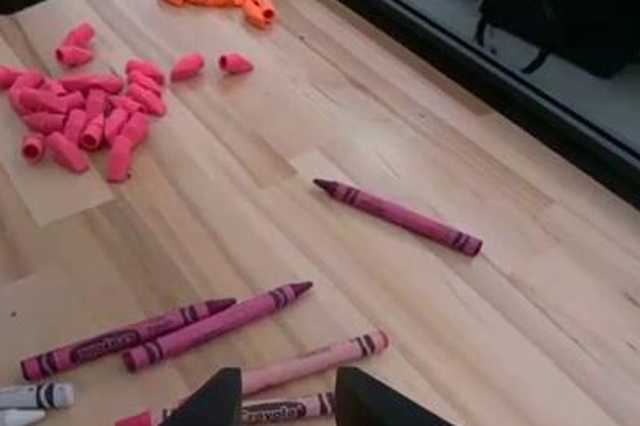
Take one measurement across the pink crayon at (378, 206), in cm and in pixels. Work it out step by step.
Actual size ≈ 9.1 cm
Edges: (315, 179), (480, 250)
Size in pixels = √((480 - 315)² + (250 - 179)²) = 180 px
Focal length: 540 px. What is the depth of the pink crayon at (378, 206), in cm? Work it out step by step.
Depth = focal length × actual size / size in pixels = 540 × 9.1 / 180 = 27.3 cm
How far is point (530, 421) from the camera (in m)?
0.214
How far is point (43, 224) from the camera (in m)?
0.259
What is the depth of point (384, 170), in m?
0.304
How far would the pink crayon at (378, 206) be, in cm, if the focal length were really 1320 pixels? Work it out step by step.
Depth = focal length × actual size / size in pixels = 1320 × 9.1 / 180 = 66.7 cm
